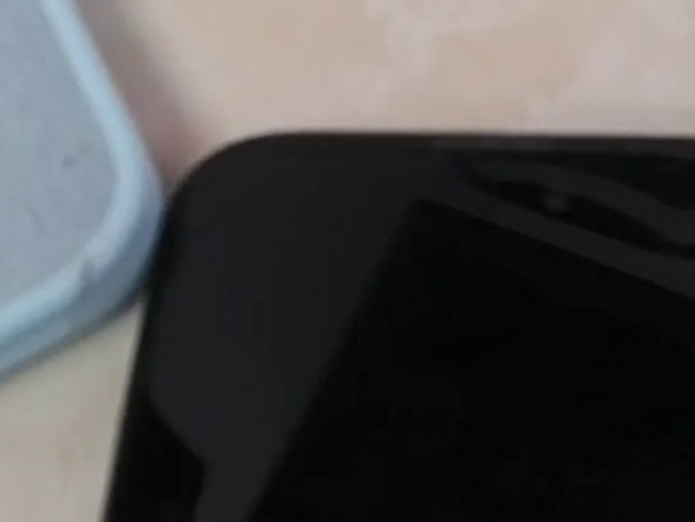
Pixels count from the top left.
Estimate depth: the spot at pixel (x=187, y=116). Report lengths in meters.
0.137
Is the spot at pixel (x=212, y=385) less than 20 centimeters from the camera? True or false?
true
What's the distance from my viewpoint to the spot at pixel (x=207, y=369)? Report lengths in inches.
4.4
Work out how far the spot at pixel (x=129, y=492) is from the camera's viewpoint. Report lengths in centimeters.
10.5
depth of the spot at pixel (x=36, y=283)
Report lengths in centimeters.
12.9
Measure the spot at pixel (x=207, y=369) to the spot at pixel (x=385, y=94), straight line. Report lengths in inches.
1.7
